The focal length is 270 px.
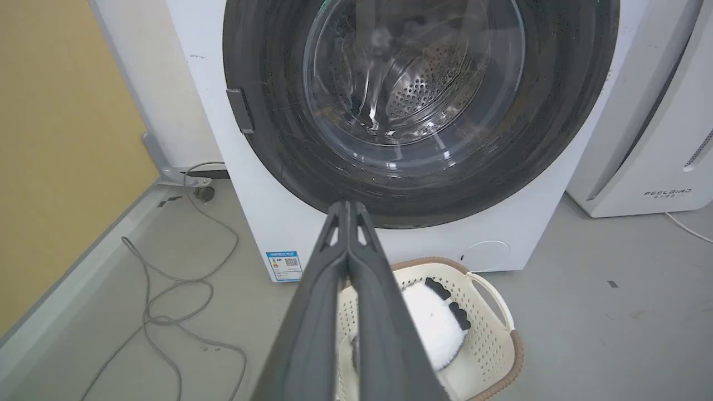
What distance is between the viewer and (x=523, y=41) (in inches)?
13.60

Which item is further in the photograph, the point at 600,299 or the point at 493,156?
the point at 600,299

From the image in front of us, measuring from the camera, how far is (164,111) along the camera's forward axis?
3.130 feet

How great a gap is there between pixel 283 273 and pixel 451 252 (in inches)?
15.52

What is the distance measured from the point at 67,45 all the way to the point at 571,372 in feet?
4.642

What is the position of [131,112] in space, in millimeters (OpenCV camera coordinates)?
(-756, -280, 900)

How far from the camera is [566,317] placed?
0.576 m

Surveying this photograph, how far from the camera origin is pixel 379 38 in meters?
0.382

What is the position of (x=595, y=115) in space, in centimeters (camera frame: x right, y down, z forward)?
(38.0, -12.3, 40.7)

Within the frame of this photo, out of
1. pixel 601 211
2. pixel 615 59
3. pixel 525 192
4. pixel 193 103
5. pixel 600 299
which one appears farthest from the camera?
pixel 193 103

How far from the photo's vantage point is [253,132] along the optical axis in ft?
1.284

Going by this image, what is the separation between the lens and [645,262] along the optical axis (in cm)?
65.9

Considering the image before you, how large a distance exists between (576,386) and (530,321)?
5.32 inches

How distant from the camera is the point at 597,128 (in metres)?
0.729

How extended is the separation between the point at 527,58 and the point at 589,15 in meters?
0.076

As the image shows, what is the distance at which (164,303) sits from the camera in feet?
2.276

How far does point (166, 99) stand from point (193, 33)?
2.451 feet

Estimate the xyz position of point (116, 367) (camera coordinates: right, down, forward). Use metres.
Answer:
(-0.523, 0.385, 0.567)

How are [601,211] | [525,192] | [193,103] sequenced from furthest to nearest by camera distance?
[193,103] → [601,211] → [525,192]

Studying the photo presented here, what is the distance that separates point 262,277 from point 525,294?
0.660 metres

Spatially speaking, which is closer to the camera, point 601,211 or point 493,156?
point 493,156

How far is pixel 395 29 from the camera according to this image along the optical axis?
37.4 centimetres
